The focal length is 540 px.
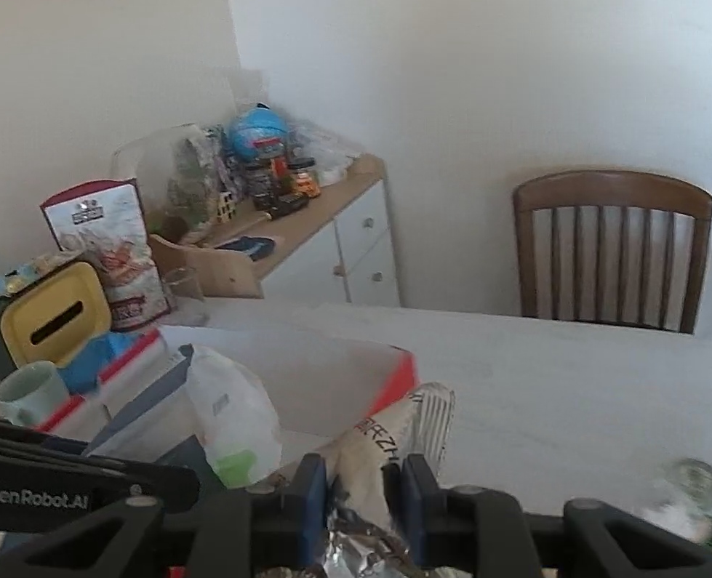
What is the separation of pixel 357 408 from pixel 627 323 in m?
0.95

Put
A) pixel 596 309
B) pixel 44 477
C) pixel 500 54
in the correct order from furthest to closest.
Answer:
pixel 596 309, pixel 500 54, pixel 44 477

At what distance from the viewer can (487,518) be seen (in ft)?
0.27

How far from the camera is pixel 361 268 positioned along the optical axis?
1209 mm

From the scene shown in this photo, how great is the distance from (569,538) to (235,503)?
0.06m

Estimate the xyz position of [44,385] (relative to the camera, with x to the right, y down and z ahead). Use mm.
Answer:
(-353, 102, 534)

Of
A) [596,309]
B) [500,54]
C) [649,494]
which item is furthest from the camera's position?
[596,309]

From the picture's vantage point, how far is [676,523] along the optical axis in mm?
299

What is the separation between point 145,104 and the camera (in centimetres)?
104.6

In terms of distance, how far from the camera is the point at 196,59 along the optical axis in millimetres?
1174

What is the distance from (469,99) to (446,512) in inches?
47.31

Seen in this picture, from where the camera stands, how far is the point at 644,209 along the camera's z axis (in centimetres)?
105.0

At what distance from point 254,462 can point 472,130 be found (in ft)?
3.68

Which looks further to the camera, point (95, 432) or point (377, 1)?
point (377, 1)

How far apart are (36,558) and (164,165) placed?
1005mm

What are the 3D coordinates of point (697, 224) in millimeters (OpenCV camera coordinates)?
(718, -153, 981)

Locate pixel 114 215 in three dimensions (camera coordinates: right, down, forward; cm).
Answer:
(-35.1, -11.3, 73.3)

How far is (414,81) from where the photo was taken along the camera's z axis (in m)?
1.20

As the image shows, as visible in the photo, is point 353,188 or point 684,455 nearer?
point 684,455

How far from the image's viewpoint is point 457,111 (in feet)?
3.92

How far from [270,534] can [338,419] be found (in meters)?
0.41

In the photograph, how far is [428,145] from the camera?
125.7 centimetres
